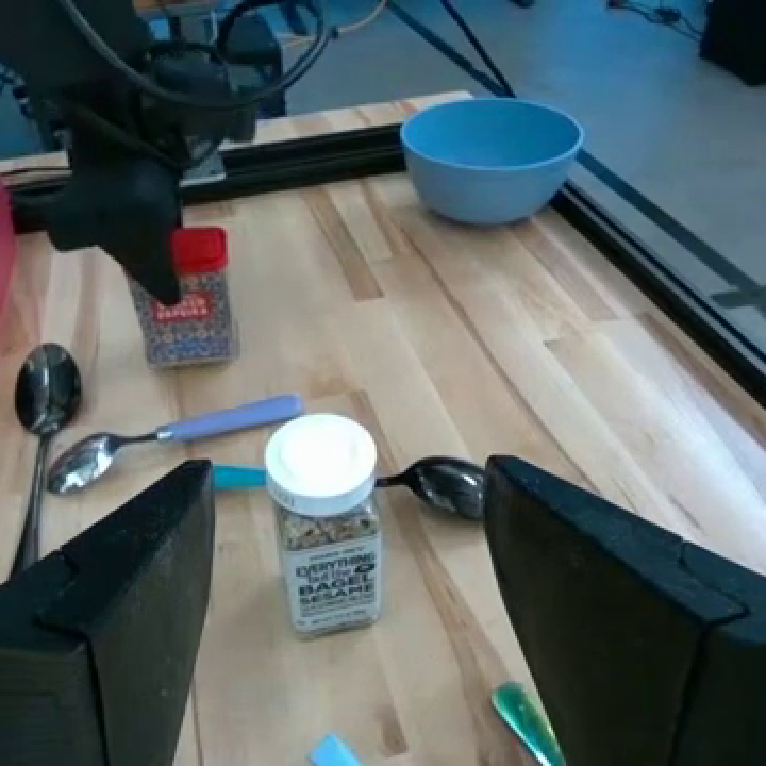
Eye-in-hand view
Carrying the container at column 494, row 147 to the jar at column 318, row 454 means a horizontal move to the left in the frame.
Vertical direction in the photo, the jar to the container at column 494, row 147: up.
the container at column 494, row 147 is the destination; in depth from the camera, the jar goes farther
